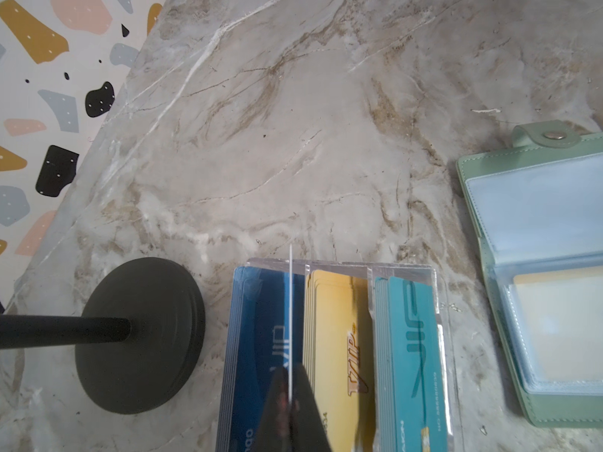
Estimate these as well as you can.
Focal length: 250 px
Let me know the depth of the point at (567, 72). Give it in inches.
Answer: 8.0
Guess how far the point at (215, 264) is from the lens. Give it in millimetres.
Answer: 213
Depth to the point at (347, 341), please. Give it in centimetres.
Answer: 13.3
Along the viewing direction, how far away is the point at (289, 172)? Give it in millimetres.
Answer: 226
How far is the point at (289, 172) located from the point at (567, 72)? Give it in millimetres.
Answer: 217
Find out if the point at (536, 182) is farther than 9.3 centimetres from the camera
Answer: Yep
